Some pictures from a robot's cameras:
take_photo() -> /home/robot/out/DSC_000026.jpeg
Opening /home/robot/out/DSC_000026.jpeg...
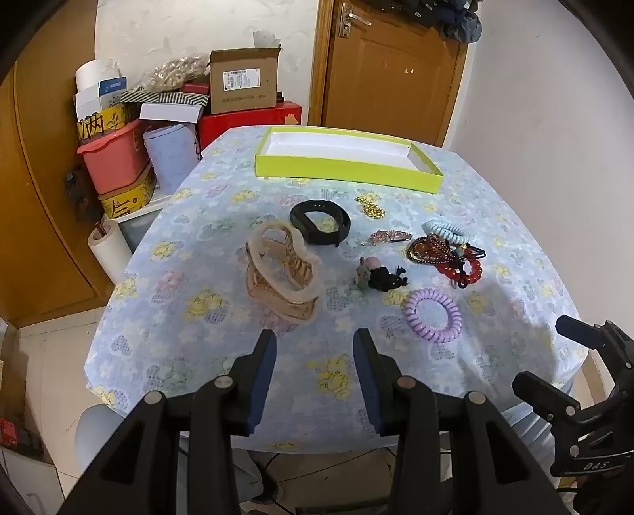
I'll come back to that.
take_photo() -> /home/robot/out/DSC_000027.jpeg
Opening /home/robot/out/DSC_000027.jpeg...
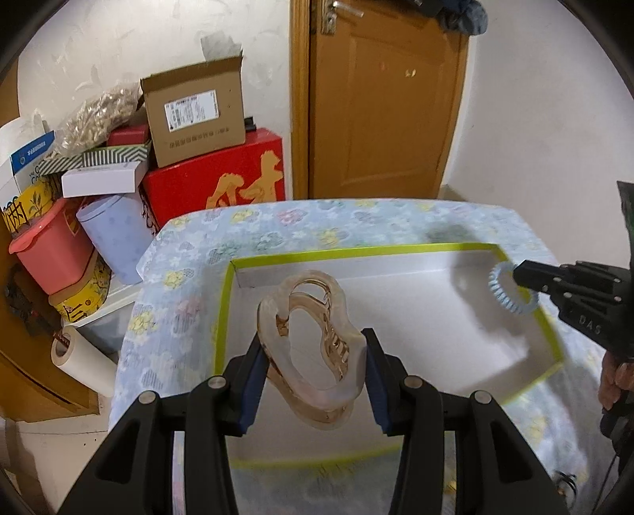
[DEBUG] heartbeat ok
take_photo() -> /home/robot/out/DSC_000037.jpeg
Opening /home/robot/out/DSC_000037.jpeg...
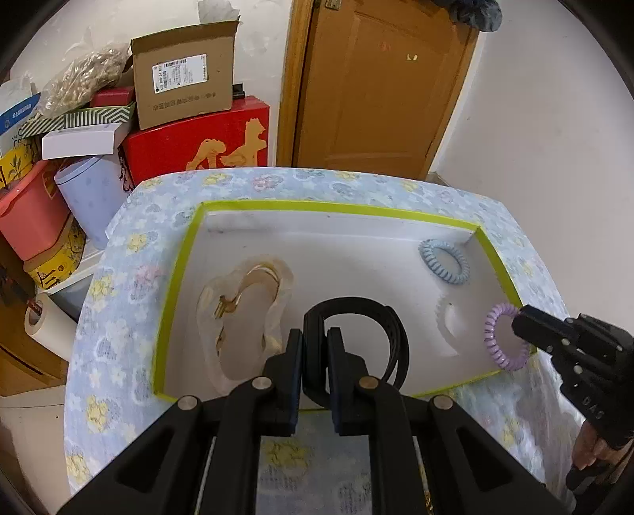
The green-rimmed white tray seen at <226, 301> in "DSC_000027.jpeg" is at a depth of 17.0 centimetres.
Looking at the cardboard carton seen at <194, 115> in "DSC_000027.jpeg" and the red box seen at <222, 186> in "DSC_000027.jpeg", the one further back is the red box.
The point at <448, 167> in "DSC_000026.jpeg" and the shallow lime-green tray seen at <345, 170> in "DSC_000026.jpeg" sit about 29.3 centimetres from each other.
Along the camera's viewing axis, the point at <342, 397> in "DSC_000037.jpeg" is 7.4 centimetres out.
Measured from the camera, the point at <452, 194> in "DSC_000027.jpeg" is 127.7 centimetres away.
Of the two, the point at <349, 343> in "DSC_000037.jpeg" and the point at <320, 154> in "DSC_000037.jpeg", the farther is the point at <320, 154> in "DSC_000037.jpeg".
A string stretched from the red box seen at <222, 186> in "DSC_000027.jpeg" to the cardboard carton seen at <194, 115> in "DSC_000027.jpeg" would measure 21.9 centimetres.
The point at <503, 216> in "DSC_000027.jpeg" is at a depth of 32.3 centimetres.
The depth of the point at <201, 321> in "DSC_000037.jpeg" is 13.4 centimetres.
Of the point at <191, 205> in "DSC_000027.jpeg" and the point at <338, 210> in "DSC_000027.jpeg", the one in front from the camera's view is the point at <338, 210> in "DSC_000027.jpeg".
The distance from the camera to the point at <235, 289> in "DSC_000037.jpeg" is 15.9 centimetres.
